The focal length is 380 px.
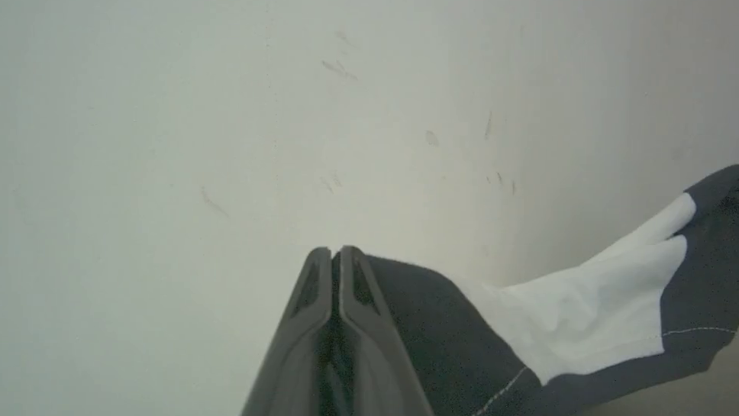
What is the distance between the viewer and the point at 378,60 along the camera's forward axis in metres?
0.311

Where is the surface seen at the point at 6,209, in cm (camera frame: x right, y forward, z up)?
(-26.3, 24.9, -0.1)

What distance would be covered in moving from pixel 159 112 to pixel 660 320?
0.339m

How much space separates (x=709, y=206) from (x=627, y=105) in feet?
0.873

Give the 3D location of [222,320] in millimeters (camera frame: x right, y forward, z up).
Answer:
(-132, 329, -101)

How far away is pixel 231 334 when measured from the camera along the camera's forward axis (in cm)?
33.6

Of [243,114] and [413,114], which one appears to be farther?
[413,114]

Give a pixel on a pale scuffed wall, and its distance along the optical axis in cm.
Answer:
(167, 91), 26.5 cm

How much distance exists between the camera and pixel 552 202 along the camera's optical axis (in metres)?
0.417

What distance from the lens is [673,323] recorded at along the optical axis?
0.201 meters

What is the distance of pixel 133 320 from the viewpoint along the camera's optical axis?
0.303m

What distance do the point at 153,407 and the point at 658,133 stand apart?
0.608 m

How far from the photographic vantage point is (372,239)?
1.168 feet

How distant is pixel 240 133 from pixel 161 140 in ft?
0.192

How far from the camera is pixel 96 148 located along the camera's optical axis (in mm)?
259

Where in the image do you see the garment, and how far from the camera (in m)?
[588, 314], 0.192 m

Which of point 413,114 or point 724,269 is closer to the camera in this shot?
point 724,269

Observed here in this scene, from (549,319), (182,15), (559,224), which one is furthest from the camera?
(559,224)

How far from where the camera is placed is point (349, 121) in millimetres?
317
